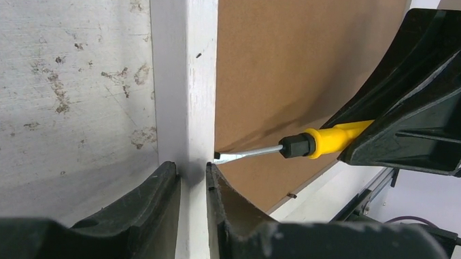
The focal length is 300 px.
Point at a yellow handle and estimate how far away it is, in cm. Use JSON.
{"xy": [333, 138], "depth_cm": 18.6}
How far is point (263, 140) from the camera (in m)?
0.210
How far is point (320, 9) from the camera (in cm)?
21.4
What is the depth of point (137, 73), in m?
0.137
